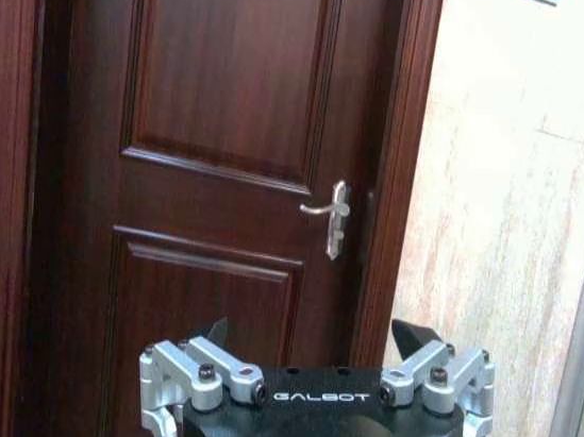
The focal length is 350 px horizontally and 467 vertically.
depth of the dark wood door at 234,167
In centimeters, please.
77.5cm
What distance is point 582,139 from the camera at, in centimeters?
75.6cm
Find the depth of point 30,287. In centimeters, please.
65.9cm
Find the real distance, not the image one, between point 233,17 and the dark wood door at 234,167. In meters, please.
0.239m
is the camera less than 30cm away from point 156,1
No
